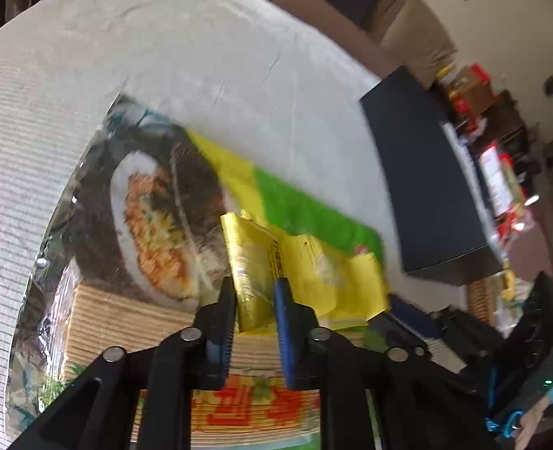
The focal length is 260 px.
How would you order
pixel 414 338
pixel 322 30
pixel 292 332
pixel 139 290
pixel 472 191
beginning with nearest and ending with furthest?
1. pixel 292 332
2. pixel 139 290
3. pixel 414 338
4. pixel 472 191
5. pixel 322 30

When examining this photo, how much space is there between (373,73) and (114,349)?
123.6 centimetres

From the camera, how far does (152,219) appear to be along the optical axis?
5.34 inches

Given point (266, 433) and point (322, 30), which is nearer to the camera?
point (266, 433)

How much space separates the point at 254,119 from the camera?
232mm

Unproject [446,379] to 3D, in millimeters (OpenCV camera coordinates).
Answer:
(53, 47, 54)

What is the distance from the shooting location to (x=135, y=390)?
0.195 feet

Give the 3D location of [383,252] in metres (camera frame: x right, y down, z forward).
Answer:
(0.117, 0.030, 0.263)

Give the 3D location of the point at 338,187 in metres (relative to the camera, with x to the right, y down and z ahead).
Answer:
(0.068, -0.040, 0.272)

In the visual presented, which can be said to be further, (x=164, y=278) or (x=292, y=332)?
(x=164, y=278)

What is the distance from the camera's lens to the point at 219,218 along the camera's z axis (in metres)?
0.165

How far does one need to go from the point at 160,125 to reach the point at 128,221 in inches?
2.73

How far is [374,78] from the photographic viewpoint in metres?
0.519

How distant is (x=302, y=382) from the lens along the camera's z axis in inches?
2.61

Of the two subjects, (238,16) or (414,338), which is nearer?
(414,338)

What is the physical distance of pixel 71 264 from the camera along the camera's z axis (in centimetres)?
9.9

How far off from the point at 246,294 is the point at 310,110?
26.7cm

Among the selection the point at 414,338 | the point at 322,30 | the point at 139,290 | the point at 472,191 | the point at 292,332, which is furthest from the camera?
the point at 322,30

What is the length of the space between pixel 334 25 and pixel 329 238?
3.323ft

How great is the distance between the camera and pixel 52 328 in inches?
3.16

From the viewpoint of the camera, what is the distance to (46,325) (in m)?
0.079

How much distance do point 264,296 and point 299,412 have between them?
9.3cm

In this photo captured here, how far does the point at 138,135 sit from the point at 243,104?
0.124 m
